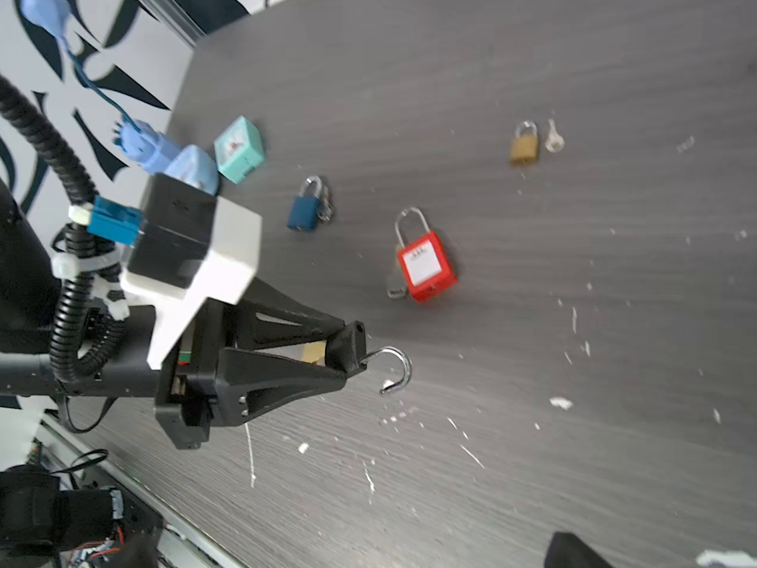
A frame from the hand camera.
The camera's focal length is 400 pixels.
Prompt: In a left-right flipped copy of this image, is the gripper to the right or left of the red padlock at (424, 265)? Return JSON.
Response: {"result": "right"}

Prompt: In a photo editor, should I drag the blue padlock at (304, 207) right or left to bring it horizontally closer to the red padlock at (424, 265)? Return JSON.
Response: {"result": "right"}

